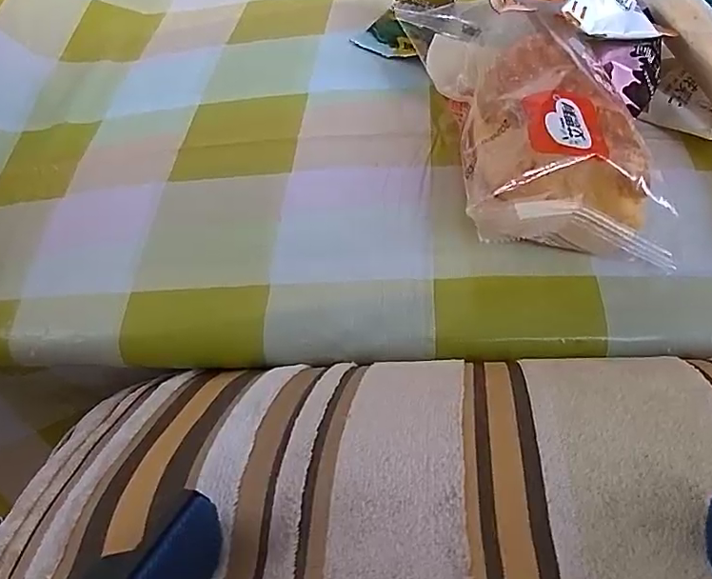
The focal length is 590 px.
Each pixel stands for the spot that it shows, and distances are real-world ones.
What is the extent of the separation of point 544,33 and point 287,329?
139mm

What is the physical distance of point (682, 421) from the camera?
120 millimetres

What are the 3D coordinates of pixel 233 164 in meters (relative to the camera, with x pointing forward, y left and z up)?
(0.247, 0.054, 0.054)

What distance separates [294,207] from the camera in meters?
0.227

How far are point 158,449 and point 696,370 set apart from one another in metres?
0.149

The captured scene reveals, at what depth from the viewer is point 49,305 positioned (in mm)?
216

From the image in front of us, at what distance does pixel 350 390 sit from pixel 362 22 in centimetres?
23.4

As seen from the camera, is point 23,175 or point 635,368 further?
point 23,175

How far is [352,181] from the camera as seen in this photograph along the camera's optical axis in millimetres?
231

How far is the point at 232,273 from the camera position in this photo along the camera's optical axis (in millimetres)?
212

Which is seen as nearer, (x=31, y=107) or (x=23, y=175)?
(x=23, y=175)

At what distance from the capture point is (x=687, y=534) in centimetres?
9.4

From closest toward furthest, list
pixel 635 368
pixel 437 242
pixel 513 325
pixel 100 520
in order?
pixel 100 520, pixel 635 368, pixel 513 325, pixel 437 242

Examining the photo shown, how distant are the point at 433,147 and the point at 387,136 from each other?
21mm

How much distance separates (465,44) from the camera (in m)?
0.218

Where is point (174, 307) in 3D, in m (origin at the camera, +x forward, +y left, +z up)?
(0.207, 0.066, -0.006)

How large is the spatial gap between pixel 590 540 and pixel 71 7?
1.304 feet

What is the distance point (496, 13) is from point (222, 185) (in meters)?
0.128

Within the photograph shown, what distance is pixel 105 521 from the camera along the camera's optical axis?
0.403ft

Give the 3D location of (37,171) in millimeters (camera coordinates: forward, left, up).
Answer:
(265, 165, 61)

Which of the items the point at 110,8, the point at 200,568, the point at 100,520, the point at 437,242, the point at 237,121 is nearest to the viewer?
the point at 200,568

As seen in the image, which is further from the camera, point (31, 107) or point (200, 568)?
point (31, 107)

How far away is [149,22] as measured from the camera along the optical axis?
338 millimetres
